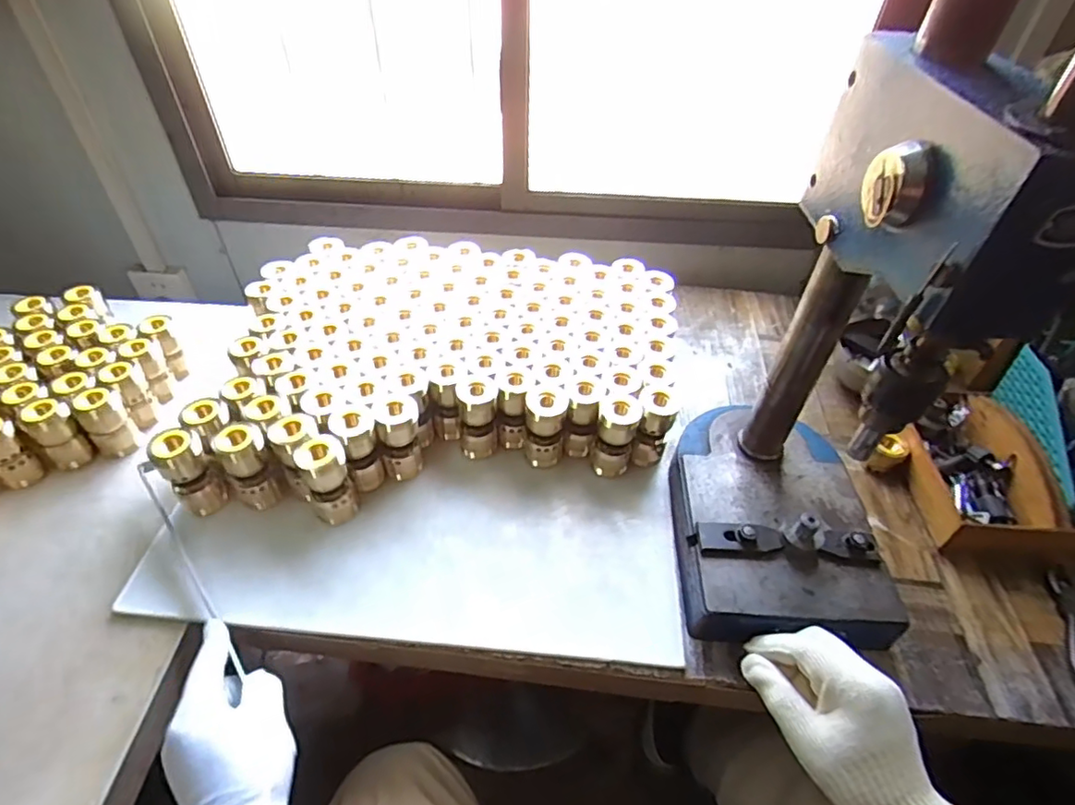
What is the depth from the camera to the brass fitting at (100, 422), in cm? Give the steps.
Edge pixels: (87, 389), (123, 457)
Actual size across the view ≈ 8.3 cm
Apparent size = √((123 - 87)² + (457 - 389)²) = 77 px
Focal length ≈ 580 px
Depth = focal length · actual size / apparent size = 580 · 8.3 / 77 = 62.5 cm
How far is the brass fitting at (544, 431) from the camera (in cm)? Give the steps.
Edge pixels: (549, 386), (538, 467)
Actual size across the view ≈ 8.8 cm
Apparent size = √((549 - 538)² + (467 - 386)²) = 82 px
Depth = focal length · actual size / apparent size = 580 · 8.8 / 82 = 62.2 cm
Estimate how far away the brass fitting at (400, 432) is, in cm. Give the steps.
Edge pixels: (392, 393), (409, 480)
Actual size across the view ≈ 9.1 cm
Apparent size = √((409 - 392)² + (480 - 393)²) = 89 px
Depth = focal length · actual size / apparent size = 580 · 9.1 / 89 = 59.3 cm
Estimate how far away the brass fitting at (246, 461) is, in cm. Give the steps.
Edge pixels: (230, 423), (261, 510)
Actual size across the view ≈ 8.9 cm
Apparent size = √((261 - 230)² + (510 - 423)²) = 92 px
Depth = focal length · actual size / apparent size = 580 · 8.9 / 92 = 56.1 cm
